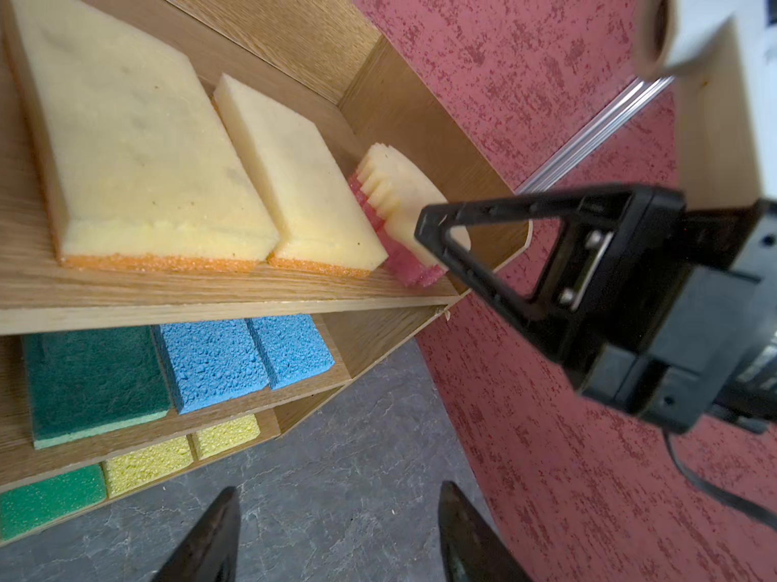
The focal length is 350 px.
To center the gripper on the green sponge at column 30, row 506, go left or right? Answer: left
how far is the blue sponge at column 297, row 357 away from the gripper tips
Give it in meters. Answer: 0.244m
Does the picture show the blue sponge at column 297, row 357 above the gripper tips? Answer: yes
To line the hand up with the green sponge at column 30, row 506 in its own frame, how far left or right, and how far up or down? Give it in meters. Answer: left 0.242m, then down 0.168m
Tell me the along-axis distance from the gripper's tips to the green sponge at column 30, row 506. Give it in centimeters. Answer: 12.0cm
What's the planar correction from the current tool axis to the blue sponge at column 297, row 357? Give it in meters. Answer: left 0.037m, then down 0.104m
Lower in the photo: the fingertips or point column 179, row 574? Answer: point column 179, row 574
